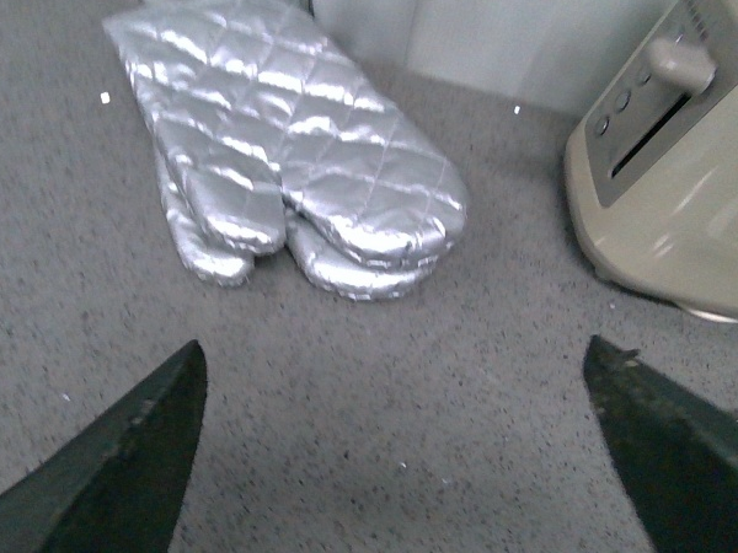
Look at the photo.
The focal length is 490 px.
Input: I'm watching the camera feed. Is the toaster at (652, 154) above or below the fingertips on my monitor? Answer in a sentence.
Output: In the picture, the toaster at (652, 154) is above the fingertips.
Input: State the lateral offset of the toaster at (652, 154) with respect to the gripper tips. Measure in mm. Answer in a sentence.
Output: The lateral shift required before the jaws line up with the toaster at (652, 154) is 159 mm right.
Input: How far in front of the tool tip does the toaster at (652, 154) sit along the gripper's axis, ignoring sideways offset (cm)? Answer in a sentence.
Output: Counting only the direction the gripper points, the toaster at (652, 154) is ahead of the jaw tips by 18 cm.
